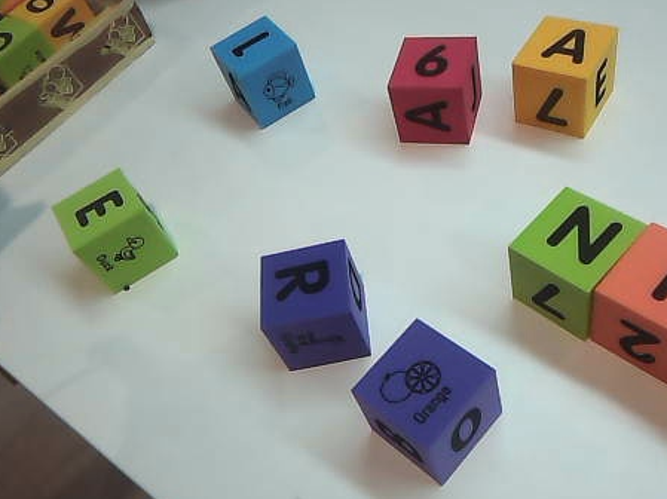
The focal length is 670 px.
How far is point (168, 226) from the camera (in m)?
0.499
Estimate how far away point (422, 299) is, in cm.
41.9
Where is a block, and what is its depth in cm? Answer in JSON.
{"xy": [565, 73], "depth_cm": 42.5}
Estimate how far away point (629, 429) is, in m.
0.350
